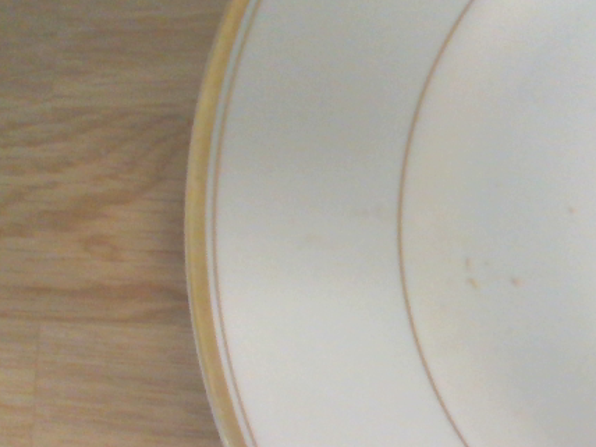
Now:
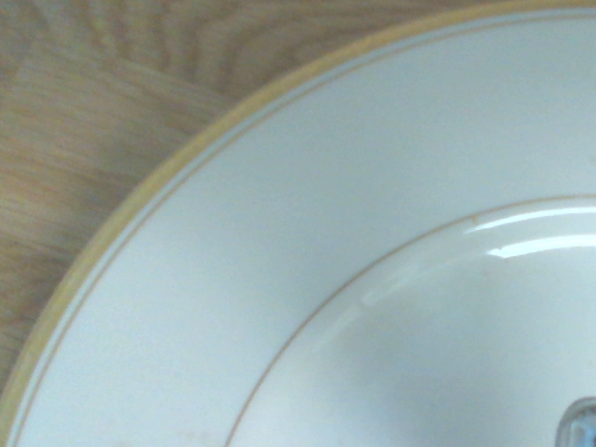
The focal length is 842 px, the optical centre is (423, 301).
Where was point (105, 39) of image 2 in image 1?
out of view
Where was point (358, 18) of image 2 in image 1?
out of view
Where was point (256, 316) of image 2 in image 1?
[384, 82]
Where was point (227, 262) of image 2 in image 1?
[339, 38]
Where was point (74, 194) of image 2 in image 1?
[161, 48]
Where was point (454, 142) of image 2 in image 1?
out of view
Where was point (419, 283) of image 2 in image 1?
[523, 0]
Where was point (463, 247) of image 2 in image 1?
out of view
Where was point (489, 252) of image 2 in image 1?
out of view
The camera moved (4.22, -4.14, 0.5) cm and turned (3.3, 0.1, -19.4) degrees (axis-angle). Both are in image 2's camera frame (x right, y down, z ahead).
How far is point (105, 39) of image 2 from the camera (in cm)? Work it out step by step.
Match in image 1: out of view, so can't triangulate
Depth ≈ 20.9 cm
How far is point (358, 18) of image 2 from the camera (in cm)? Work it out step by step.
Match in image 1: out of view, so can't triangulate
Depth ≈ 20.8 cm
